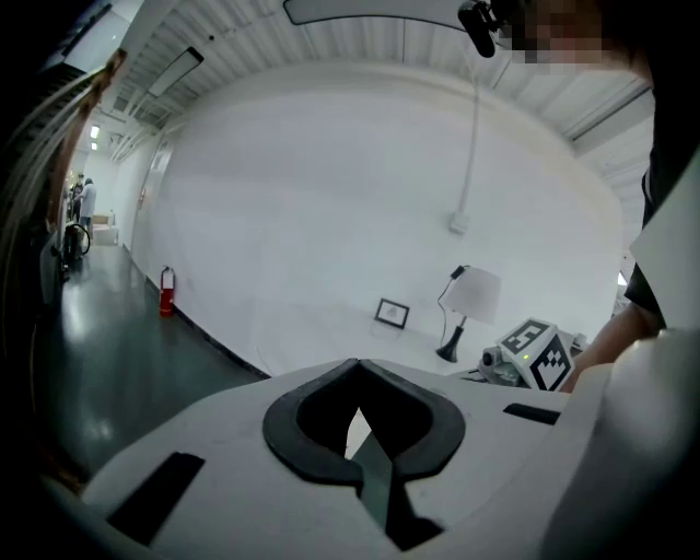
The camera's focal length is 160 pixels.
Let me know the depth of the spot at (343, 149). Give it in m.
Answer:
approx. 0.819 m
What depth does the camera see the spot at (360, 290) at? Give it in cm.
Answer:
approx. 83.3 cm
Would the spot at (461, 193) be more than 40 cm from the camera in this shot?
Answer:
yes
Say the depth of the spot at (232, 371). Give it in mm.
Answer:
approx. 892 mm
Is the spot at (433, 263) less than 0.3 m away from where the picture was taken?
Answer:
no
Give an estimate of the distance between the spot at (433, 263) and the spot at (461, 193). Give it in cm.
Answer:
approx. 41.9 cm
